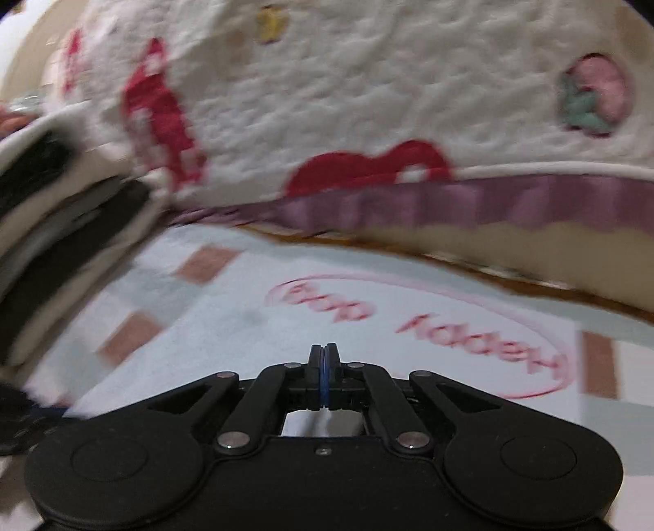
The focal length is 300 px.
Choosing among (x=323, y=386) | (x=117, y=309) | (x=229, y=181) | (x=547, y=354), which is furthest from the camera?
(x=229, y=181)

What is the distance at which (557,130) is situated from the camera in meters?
0.155

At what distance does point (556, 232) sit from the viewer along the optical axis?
0.664ft

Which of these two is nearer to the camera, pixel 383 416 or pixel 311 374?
pixel 383 416

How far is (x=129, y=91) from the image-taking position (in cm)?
32.8

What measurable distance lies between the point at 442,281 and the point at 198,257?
0.266m

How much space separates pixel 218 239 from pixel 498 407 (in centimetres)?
35.2

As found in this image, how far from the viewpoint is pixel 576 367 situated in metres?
0.165

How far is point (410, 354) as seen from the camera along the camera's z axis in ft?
0.680

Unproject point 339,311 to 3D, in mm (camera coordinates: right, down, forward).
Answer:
(14, 25, 247)

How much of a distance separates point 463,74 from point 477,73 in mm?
11

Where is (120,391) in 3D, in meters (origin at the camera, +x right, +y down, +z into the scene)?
(-0.169, 0.092, 0.202)

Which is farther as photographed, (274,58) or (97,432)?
(274,58)

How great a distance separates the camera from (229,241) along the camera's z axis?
1.149 ft

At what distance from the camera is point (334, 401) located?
9.3 cm

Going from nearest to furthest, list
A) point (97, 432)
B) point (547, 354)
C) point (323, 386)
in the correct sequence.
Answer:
point (97, 432), point (323, 386), point (547, 354)

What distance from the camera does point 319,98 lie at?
0.237 meters

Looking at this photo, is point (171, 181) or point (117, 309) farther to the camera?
point (171, 181)

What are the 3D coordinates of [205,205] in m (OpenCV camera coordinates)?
(-0.163, -0.107, 0.396)

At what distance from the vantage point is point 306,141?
27.3cm

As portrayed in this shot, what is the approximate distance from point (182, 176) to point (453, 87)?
0.361 m

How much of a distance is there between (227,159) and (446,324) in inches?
11.62

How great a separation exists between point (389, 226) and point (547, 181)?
16.0cm
